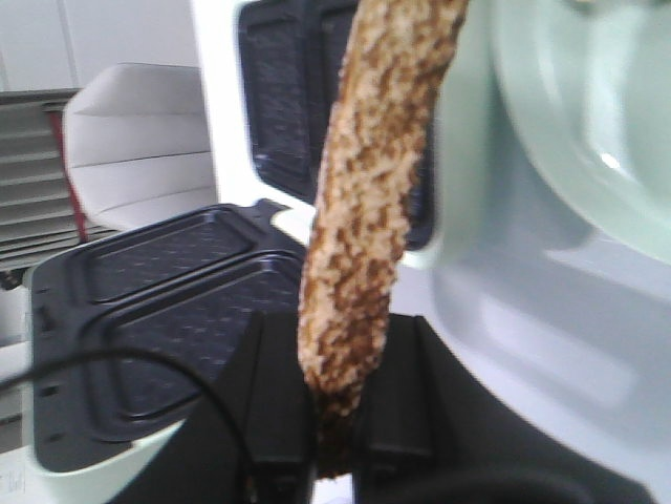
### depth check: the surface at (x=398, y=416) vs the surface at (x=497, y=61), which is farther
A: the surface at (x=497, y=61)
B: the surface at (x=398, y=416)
A: the surface at (x=497, y=61)

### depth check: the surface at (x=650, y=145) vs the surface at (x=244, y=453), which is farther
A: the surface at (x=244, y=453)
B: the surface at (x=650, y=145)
B: the surface at (x=650, y=145)

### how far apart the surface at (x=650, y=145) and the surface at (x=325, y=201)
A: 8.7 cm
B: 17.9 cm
B: 17.9 cm

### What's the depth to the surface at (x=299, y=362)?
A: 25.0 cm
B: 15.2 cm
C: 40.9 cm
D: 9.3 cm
D: 9.3 cm

